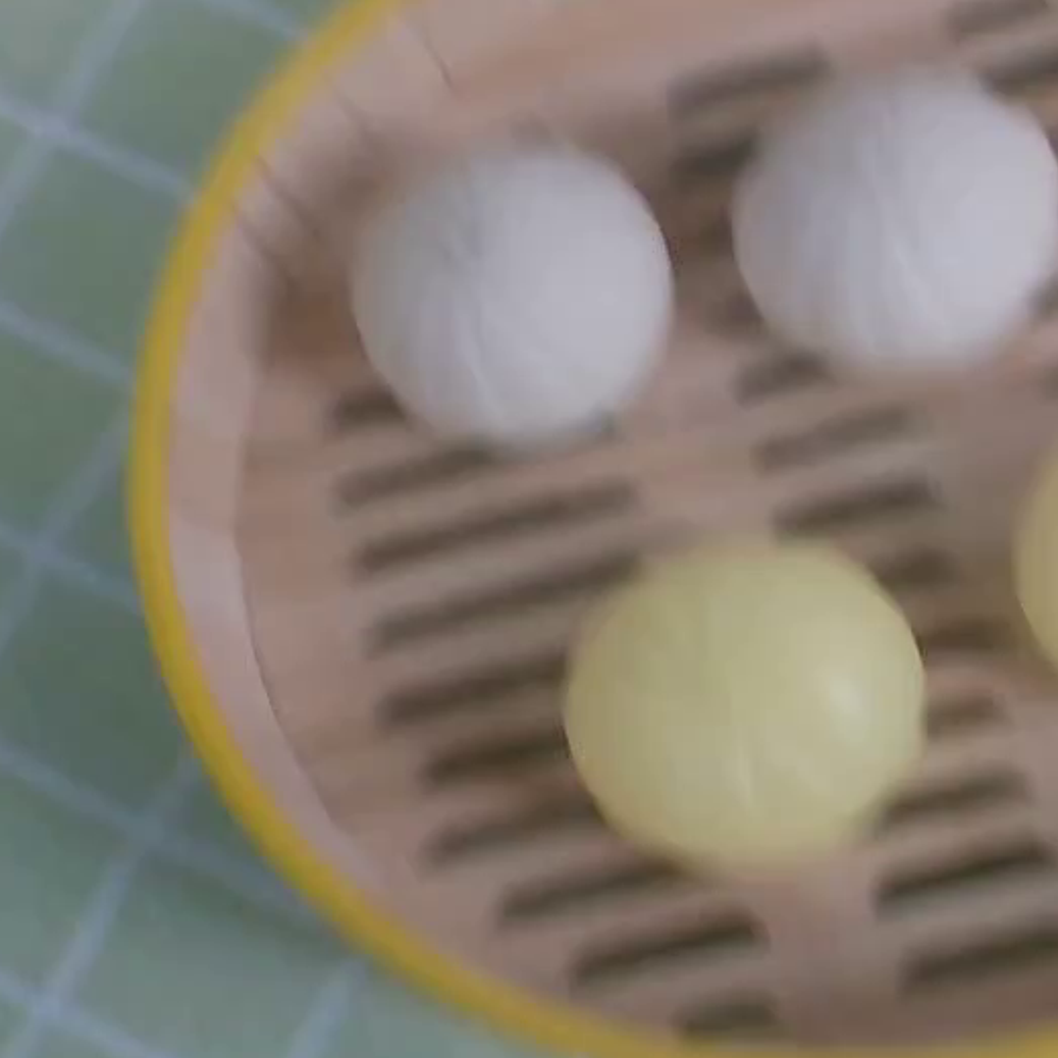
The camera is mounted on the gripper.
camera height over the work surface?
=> 32.7 centimetres.
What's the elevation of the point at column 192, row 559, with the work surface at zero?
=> 5.9 centimetres.
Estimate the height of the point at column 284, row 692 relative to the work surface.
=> 3.5 centimetres.
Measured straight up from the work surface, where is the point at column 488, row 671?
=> 3.0 centimetres.
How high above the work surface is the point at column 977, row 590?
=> 2.6 centimetres.
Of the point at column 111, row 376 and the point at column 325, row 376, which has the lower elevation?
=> The point at column 111, row 376.
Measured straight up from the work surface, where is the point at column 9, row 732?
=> 0.0 centimetres.
